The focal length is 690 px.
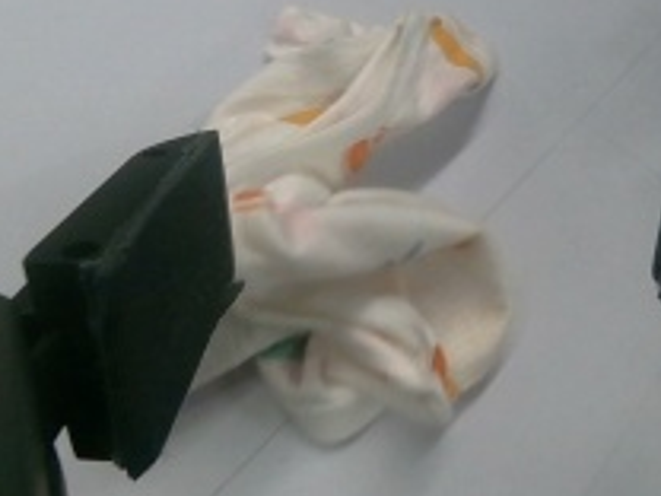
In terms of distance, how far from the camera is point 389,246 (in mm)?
199

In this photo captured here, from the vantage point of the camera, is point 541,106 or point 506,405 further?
point 541,106

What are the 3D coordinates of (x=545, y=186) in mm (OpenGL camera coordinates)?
(95, 27, -297)

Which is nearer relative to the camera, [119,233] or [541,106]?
[119,233]

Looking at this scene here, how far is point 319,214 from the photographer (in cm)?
18.8

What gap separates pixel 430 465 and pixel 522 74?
7.89 inches

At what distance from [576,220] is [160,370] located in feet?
0.78

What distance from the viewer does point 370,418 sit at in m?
0.23

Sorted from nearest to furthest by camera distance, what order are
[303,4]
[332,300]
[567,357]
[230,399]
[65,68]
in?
1. [332,300]
2. [230,399]
3. [567,357]
4. [65,68]
5. [303,4]

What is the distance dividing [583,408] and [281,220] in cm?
13.7

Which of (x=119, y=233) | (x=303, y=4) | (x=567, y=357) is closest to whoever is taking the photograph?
(x=119, y=233)

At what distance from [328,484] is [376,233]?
0.274ft

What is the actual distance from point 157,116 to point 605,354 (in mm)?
204

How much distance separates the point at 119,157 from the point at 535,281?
0.565 ft

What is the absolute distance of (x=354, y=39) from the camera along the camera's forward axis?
0.27 metres

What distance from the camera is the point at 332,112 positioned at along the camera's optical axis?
24.6 cm

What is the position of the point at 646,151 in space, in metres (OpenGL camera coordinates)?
(0.151, 0.046, -0.316)

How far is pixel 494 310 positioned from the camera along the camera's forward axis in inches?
9.18

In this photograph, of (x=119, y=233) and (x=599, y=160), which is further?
(x=599, y=160)

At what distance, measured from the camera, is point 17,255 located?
0.25m

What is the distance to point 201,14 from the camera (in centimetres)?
33.0

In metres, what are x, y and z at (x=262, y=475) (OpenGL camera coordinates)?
(-0.021, -0.071, -0.220)

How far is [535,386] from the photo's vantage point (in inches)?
9.66
